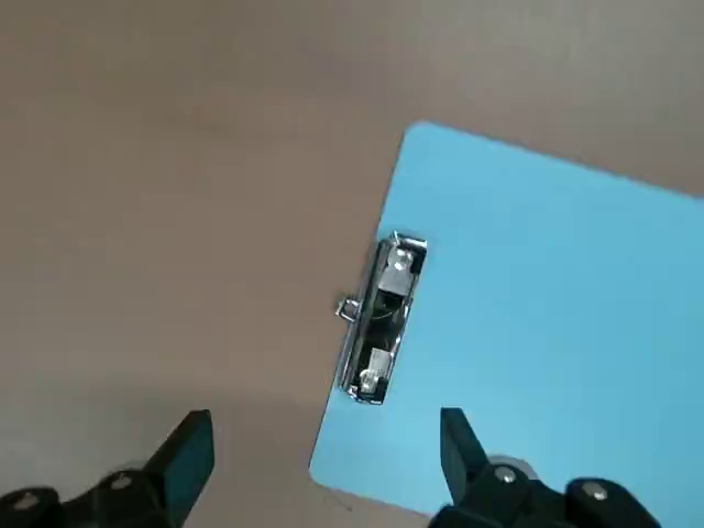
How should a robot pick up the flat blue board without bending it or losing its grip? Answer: Pinch it firmly by an edge.
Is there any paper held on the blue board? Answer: No, the visible part of the board is bare.
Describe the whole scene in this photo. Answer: A light blue clipboard with a shiny metal fastener lies at an angle on a plain brownish surface. Two black gripper fingers with visible screws reach in from the bottom edge.
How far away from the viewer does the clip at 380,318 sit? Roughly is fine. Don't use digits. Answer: twenty-four centimetres
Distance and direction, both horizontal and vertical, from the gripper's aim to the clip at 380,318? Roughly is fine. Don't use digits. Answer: right two centimetres / up two centimetres
